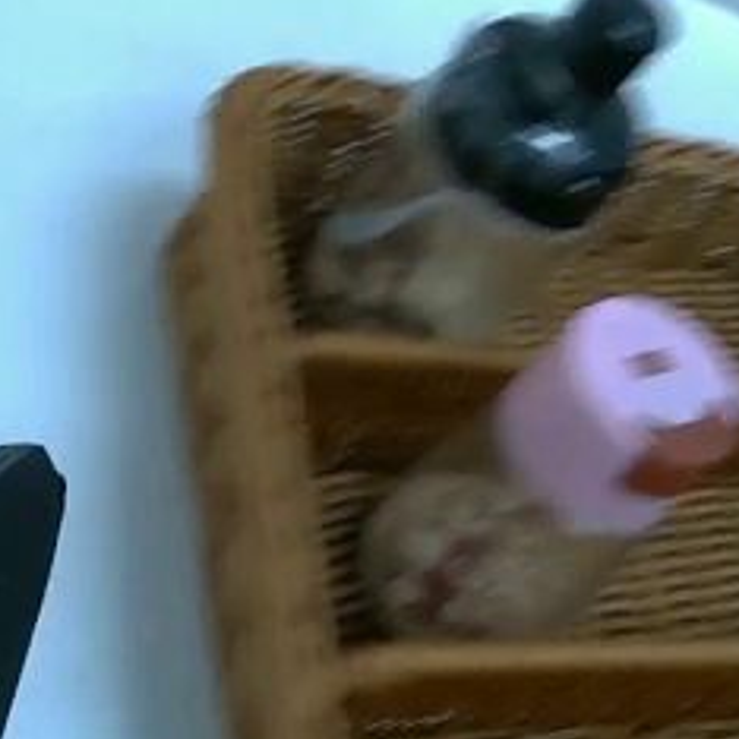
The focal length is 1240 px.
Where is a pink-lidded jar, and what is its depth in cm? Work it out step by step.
Position in the image: (506, 532)
Edges: (483, 415), (621, 553)
Size in pixels = sqrt((621 - 483)^2 + (553 - 415)^2) = 195 px
True size ≈ 4.7 cm
Distance from the camera = focal length * true size / size in pixels = 1240 * 4.7 / 195 = 29.9 cm
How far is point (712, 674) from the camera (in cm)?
32.5
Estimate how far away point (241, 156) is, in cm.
34.2
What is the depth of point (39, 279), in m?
0.36
